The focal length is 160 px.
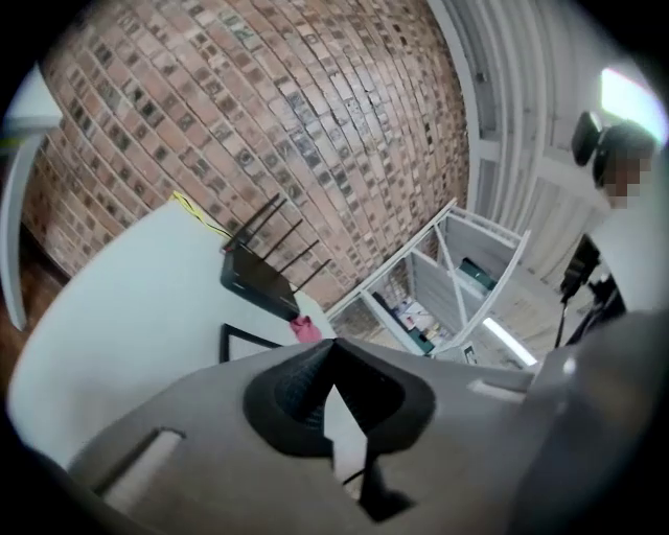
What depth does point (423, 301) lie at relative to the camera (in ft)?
4.70

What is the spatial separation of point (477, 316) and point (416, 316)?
100.4cm

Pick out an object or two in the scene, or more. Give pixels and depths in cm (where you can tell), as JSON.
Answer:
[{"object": "cloth", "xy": [304, 327], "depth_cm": 44.5}, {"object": "brick wall", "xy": [273, 115]}]

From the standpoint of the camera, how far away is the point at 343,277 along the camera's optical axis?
0.92m

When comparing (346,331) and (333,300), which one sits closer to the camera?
(333,300)

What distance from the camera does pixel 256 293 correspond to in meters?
0.34

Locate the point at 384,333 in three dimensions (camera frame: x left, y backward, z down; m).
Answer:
(-0.587, -1.676, 0.817)

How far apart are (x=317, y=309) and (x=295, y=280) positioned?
21.1 centimetres

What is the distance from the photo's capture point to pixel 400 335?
0.72m

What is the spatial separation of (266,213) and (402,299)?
1567 mm

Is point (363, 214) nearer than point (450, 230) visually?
Yes

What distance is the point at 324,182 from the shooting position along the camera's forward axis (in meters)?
0.57

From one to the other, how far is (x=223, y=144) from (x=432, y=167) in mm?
1074

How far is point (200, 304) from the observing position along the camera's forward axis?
209mm

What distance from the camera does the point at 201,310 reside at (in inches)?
8.00

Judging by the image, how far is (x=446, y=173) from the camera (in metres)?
0.90

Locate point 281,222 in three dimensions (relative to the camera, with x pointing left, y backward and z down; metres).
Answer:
(0.195, -0.578, -0.156)

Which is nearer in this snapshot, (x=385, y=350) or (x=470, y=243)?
(x=385, y=350)
